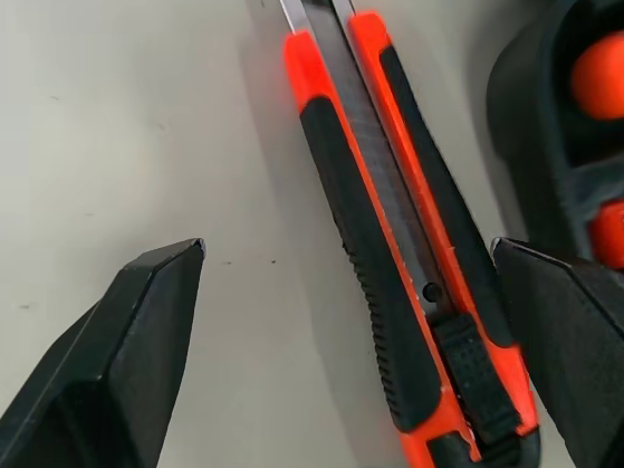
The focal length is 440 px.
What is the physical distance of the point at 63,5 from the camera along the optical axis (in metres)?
0.116

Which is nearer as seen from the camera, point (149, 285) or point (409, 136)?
point (149, 285)

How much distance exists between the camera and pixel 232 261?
0.394ft

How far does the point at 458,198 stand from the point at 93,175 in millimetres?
97

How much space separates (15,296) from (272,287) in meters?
0.065

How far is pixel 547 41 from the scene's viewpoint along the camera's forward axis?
0.108m

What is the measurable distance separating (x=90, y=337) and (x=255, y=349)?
0.059 metres

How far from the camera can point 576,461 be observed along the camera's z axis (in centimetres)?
7.3

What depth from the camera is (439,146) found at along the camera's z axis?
129 mm

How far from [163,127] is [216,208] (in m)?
0.026

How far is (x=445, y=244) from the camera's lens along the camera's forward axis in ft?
0.388

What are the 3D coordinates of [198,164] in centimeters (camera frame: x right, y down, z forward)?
(-3.1, -1.9, 12.1)

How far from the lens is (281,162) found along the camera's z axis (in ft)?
0.403

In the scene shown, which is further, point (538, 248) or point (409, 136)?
point (409, 136)

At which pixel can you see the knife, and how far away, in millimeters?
(393, 297), 118 millimeters

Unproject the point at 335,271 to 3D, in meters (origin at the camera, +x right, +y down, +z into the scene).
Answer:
(0.006, 0.011, 0.123)

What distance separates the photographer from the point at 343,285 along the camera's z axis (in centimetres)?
12.4
